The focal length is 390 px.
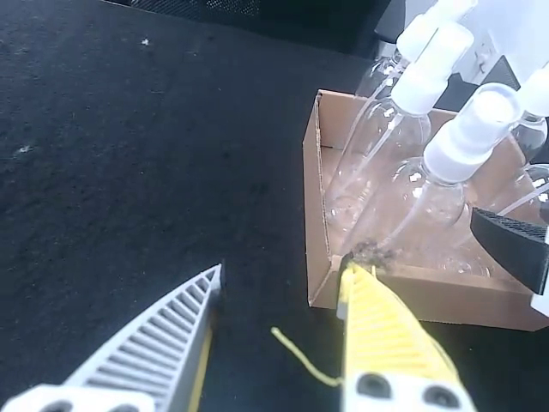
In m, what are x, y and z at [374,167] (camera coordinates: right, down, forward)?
(0.069, -0.021, 0.243)

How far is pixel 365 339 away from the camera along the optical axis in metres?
0.093

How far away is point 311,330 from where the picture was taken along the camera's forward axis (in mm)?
233

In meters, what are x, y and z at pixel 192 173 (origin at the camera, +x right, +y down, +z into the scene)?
(-0.054, -0.020, 0.290)

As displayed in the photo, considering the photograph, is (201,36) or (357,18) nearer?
(201,36)

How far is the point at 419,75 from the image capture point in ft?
0.628

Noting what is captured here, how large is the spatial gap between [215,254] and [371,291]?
5.99 inches

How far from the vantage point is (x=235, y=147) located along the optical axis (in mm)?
315

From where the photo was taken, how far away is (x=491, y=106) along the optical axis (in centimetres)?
14.0

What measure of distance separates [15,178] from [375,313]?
256 millimetres

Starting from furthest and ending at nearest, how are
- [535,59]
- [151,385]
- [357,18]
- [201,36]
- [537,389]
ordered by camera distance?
[535,59]
[357,18]
[201,36]
[537,389]
[151,385]

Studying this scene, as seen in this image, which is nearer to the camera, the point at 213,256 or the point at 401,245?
the point at 401,245

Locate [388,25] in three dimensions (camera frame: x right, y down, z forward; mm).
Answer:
(224, -318, 707)

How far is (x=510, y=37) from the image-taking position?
1245 millimetres

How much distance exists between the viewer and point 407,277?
210 millimetres

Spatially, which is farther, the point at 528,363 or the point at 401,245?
the point at 528,363

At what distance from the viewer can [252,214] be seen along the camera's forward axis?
0.277 m

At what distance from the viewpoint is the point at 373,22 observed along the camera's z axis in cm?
59.6

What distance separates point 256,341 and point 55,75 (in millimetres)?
275

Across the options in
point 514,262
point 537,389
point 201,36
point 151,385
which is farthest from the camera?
point 201,36

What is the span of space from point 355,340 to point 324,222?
0.127 meters

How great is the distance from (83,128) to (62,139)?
1.8 centimetres

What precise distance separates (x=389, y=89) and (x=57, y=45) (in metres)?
0.300
